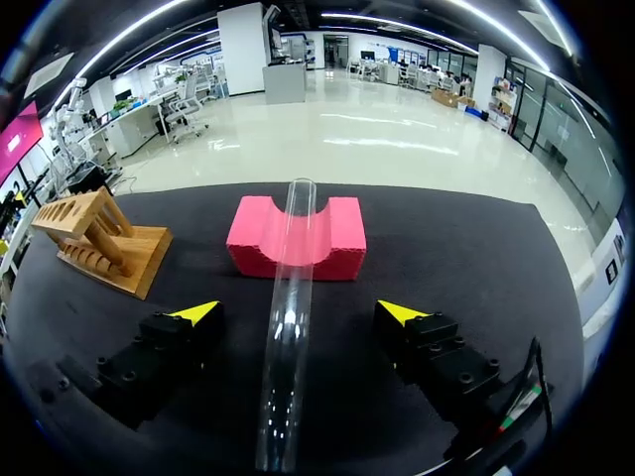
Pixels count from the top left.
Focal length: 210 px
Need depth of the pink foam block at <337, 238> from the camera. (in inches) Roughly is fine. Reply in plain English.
The camera is separated from the pink foam block at <337, 238> by 5 in.
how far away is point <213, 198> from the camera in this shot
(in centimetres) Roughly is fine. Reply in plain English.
Measured from the camera, point <213, 198> is 20 cm away.
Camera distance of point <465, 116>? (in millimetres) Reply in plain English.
Measured from the camera, point <465, 116> is 3312 mm away.
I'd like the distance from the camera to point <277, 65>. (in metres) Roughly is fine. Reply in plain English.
In this image, the depth of point <277, 65> is roughly 2.64 m.
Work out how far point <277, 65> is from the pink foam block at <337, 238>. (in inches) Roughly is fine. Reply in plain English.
The straight-line distance between point <277, 65> and the pink foam block at <337, 238> is 148 in.
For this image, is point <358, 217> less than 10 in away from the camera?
yes
